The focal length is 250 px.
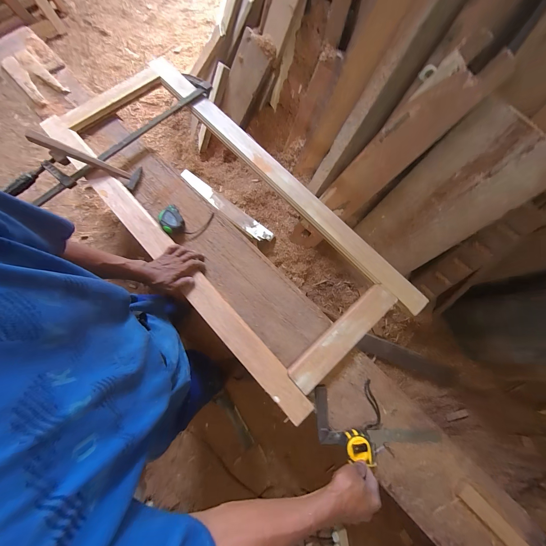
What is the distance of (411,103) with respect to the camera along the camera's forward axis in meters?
0.704

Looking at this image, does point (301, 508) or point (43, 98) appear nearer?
point (301, 508)

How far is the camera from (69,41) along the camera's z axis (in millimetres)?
1491

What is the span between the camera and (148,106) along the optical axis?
1520 mm

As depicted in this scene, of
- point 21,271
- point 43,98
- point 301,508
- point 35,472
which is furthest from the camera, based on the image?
point 43,98

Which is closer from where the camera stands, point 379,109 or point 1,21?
point 379,109

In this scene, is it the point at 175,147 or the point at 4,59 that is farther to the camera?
the point at 175,147

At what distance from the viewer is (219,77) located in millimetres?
1209

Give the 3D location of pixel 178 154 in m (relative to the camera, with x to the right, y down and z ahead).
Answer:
(-0.560, -0.701, 1.453)

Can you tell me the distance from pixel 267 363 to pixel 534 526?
69.4cm

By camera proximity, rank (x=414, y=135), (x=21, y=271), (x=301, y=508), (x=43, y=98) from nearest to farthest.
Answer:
(x=21, y=271), (x=301, y=508), (x=414, y=135), (x=43, y=98)

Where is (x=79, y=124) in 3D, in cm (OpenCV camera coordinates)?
(-60.5, -46.5, 76.9)

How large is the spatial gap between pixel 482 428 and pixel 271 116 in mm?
1794

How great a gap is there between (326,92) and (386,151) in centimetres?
37.6

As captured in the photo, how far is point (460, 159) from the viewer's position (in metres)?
0.703

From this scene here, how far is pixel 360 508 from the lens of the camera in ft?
1.391

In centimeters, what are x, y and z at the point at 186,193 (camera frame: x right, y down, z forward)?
(-26.8, -24.6, 76.1)

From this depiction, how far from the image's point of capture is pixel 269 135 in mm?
1275

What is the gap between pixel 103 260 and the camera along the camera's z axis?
1.665 feet

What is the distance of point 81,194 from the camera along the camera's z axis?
4.614ft

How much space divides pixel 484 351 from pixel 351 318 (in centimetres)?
77.5

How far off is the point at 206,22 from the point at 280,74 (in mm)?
961

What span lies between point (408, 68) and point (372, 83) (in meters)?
0.101
